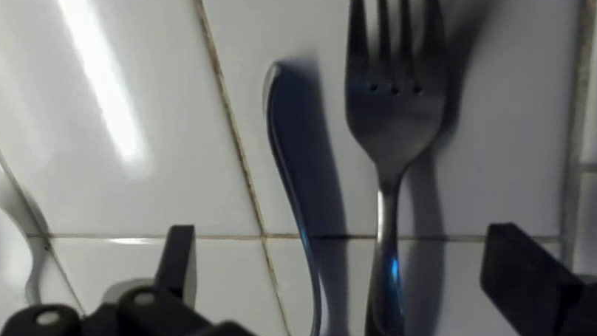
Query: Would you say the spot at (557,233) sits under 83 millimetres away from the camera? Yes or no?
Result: No
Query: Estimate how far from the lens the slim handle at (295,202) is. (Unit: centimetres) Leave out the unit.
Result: 19.3
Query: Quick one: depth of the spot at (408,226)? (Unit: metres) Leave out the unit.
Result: 0.190
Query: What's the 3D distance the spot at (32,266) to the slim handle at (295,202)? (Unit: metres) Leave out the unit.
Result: 0.144
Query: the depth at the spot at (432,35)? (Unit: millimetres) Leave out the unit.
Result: 146
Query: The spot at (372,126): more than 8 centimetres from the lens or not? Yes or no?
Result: Yes
